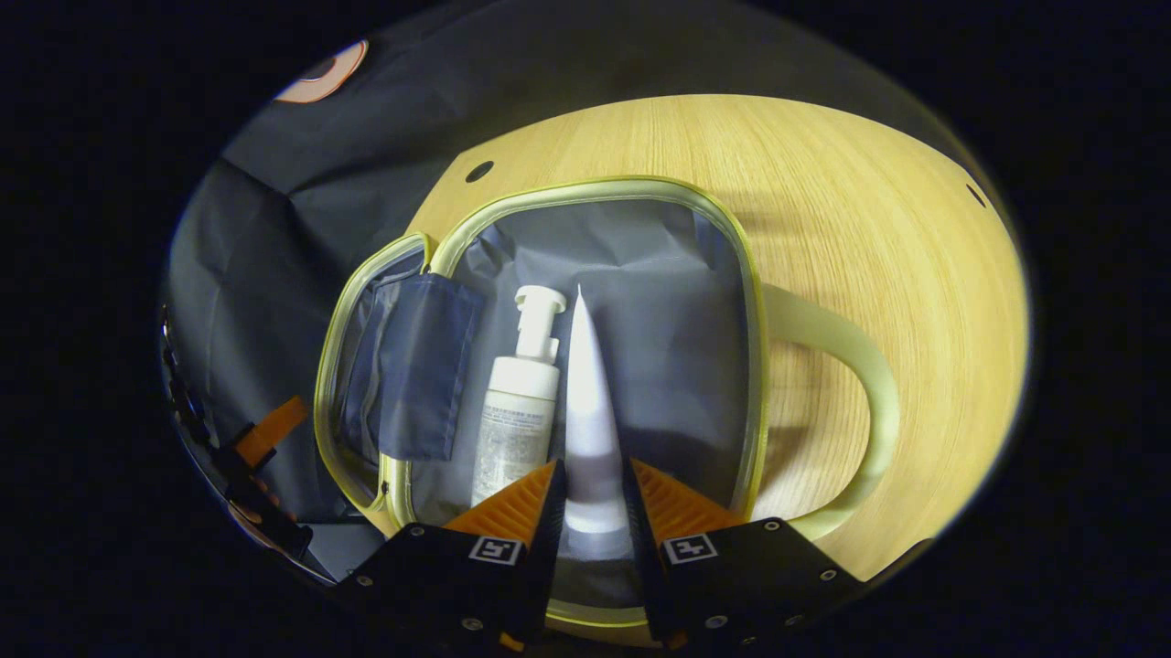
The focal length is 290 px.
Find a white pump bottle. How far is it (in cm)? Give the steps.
Location: (517, 411)
Edge pixels: (484, 393), (555, 404)
Span in pixels = sqrt((555 - 484)^2 + (404 - 393)^2) = 72 px
Real span ≈ 4.3 cm
Distance from the camera = focal length * real span / span in pixels = 290 * 4.3 / 72 = 17.3 cm
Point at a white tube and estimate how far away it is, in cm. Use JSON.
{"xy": [588, 411], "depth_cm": 14.9}
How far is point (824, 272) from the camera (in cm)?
15.7
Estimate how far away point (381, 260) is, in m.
0.265
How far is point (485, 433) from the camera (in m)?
0.159
